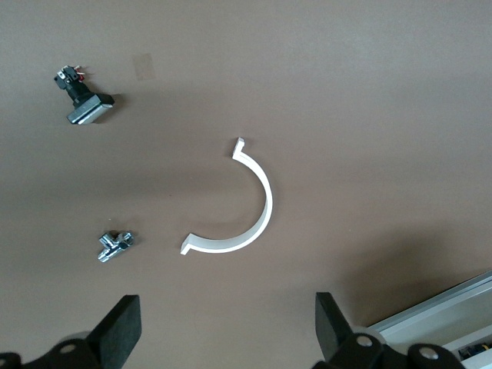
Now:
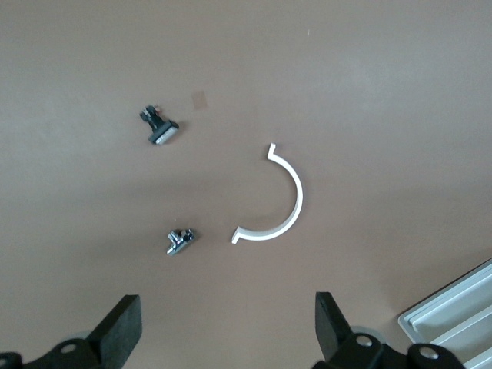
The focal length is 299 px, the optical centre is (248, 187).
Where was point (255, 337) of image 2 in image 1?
[203, 348]
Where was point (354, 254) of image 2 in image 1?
[324, 271]
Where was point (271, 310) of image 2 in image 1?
[223, 323]
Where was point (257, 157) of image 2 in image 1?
[219, 153]
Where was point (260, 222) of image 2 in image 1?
[218, 231]
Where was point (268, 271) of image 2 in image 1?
[223, 284]
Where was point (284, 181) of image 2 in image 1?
[251, 185]
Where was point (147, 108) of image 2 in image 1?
[66, 69]
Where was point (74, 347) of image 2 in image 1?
on the gripper
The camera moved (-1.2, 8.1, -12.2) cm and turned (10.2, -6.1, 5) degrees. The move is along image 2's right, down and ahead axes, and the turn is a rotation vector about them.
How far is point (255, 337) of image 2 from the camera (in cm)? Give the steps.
Same point in image 1: (203, 348)
Lens distortion: small
Without the rotation = (203, 348) rotated by (-10.2, 6.1, -5) degrees = (250, 425)
Shift in y = 425 − 337 = 88 px
Pixels from centre = 425 − 187 = 238 px
Depth = (focal length × move down − pixels from centre × move ahead) / shift = (299 × 8.1 − 238 × (-12.2)) / 88 = (2421.9 − (-2903.6)) / 88 = 5325.5 / 88 = 60.5 cm
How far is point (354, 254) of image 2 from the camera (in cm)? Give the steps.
Same point in image 1: (324, 271)
Lens distortion: small
Without the rotation = (324, 271) rotated by (-10.2, 6.1, -5) degrees = (376, 327)
Shift in y = 327 − 254 = 73 px
Pixels from centre = 327 − 187 = 140 px
Depth = (focal length × move down − pixels from centre × move ahead) / shift = (299 × 8.1 − 140 × (-12.2)) / 73 = (2421.9 − (-1708)) / 73 = 4129.9 / 73 = 56.6 cm
